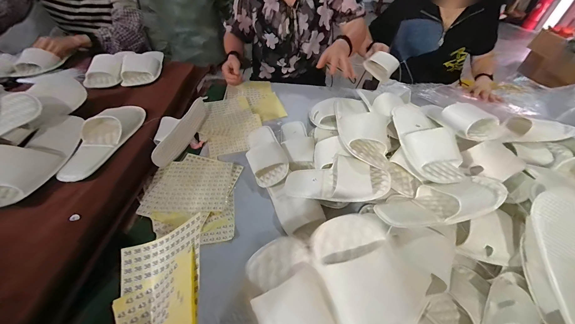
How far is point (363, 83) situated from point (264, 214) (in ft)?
4.277

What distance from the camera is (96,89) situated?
2.532 feet

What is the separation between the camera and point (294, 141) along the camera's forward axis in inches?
27.99

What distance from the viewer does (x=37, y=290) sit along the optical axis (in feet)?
1.365

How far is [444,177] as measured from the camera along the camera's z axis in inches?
19.60

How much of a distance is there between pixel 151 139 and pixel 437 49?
122.7 centimetres

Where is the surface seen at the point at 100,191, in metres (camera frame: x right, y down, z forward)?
(-0.384, 0.061, 0.512)

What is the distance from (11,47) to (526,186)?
190.5 cm

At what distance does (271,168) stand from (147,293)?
37.7 cm

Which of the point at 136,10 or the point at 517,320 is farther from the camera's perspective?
the point at 136,10

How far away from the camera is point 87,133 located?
0.609 m

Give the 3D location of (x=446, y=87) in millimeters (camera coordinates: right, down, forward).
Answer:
(603, -280, 943)

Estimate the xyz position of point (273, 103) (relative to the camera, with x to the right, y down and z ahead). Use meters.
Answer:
(-0.049, -0.210, 0.897)

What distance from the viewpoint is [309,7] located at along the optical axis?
37.19 inches

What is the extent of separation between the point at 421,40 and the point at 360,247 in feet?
3.685

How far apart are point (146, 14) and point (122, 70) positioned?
198.9cm

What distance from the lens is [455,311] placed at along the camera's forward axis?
460 millimetres

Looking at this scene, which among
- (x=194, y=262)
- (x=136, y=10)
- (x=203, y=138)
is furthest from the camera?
(x=136, y=10)

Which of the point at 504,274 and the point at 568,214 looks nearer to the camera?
the point at 568,214

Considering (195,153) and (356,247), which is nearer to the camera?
(356,247)

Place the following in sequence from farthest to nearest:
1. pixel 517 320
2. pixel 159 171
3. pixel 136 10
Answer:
pixel 136 10
pixel 159 171
pixel 517 320

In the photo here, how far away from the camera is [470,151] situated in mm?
542

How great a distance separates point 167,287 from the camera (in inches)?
14.62
